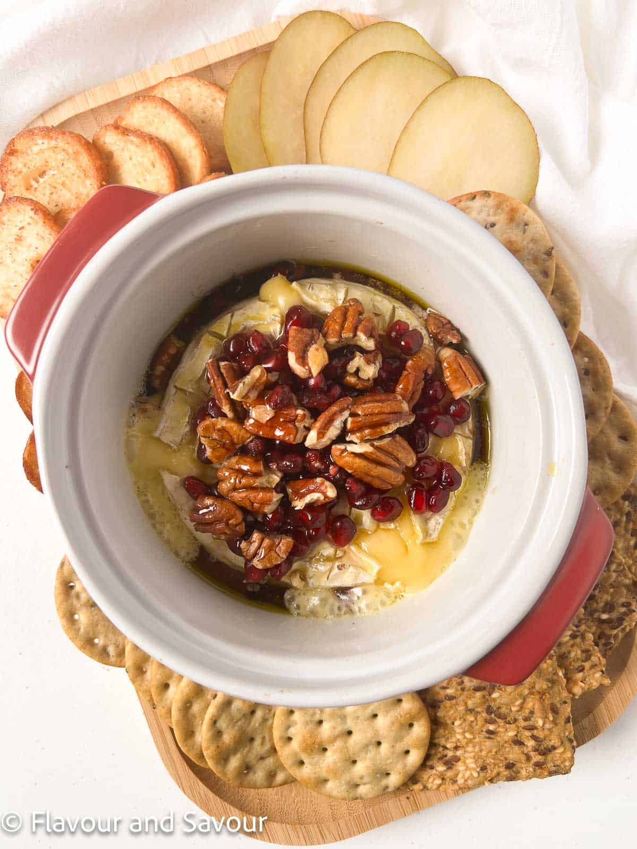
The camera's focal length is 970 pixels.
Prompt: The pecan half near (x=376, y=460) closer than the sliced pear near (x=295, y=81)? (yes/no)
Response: yes

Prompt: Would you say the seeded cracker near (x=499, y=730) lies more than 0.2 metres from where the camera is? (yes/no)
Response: yes

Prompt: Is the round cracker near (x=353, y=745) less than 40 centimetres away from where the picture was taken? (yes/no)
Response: yes

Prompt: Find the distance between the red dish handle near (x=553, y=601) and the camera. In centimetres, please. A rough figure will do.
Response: Close to 26 centimetres.

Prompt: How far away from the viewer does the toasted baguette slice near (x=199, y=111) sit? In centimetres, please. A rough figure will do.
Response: The camera is 33 centimetres from the toasted baguette slice near (x=199, y=111).

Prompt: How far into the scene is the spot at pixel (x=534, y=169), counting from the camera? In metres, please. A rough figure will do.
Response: 0.32 metres or so.

